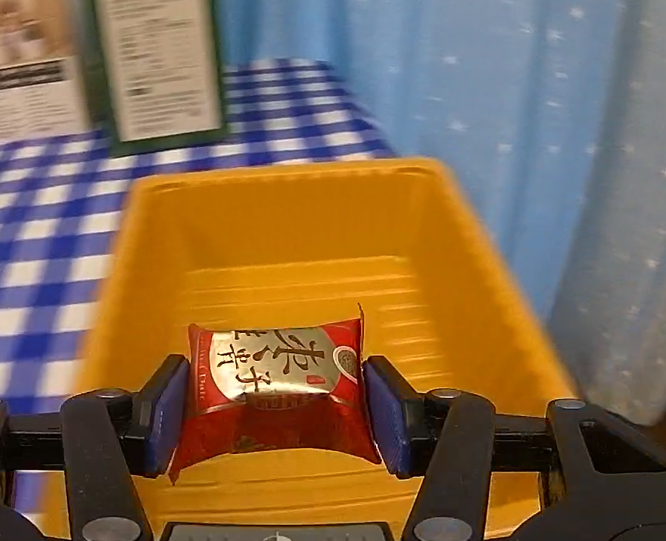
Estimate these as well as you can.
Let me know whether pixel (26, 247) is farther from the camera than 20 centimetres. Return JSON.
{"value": true}
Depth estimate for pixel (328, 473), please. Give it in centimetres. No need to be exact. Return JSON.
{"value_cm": 27}
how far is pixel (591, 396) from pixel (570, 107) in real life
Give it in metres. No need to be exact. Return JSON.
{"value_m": 0.66}
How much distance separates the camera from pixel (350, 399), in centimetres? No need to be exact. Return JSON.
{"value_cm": 13}
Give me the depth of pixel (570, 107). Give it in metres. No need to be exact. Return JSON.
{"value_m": 0.86}
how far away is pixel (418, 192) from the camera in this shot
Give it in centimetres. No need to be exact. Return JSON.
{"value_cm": 38}
